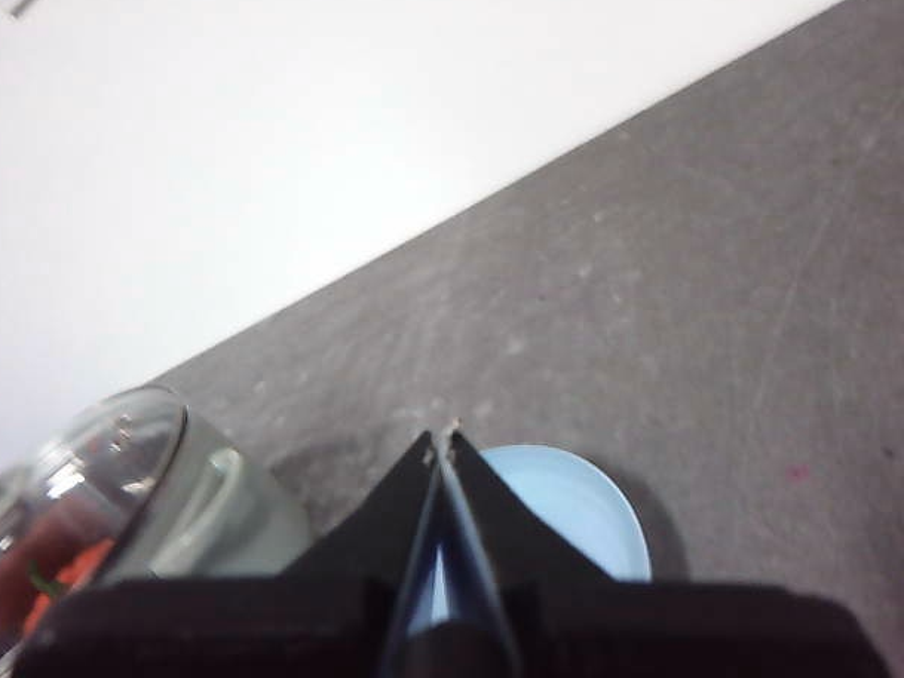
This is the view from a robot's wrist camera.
Operator: How much approach distance remains between the fingertips and the blue plate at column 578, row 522 (cm)?
Robot: ~16.7 cm.
Operator: What is the remaining forward travel for the fingers to reach the steamer (cm)?
Robot: ~18.1 cm.
Operator: how much to move the arm left or right and up or down so it lines up with the orange pumpkin
Use cm.
Robot: Left 25.5 cm / down 24.1 cm.
Operator: What's the depth of the orange pumpkin in this frame (cm)?
Robot: ~43.2 cm.
Operator: Relative to where the hand is now, is the blue plate left or right?
Robot: Right.
Operator: Relative to the hand, does the steamer fall on the left or right?
Robot: Left.
